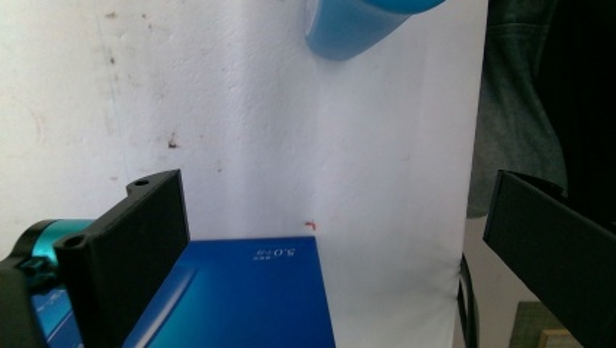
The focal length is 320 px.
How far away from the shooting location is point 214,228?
0.279 m

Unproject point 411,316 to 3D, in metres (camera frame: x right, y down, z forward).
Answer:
(0.105, 0.145, 0.318)

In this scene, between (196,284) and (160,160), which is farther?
(160,160)

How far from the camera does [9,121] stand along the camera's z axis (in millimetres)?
245

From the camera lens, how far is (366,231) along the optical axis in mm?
291

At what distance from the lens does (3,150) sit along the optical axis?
250 mm

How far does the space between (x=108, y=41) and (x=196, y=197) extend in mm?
138

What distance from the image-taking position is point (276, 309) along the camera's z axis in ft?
0.622

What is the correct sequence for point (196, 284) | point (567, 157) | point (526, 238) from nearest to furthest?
point (526, 238), point (196, 284), point (567, 157)

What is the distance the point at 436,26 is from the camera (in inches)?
9.99

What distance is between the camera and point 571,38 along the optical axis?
0.302m

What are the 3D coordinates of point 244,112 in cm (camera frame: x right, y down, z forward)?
(-5.2, -5.1, 25.7)

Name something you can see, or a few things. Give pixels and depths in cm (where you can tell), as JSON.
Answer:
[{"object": "bottle", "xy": [355, 25]}, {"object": "blue box", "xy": [247, 297], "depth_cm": 20.0}]

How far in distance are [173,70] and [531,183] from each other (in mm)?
246

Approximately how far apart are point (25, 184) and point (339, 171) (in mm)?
261

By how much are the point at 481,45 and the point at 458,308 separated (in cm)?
24.7

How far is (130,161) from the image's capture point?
0.852 ft

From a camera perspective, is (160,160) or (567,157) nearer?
(160,160)
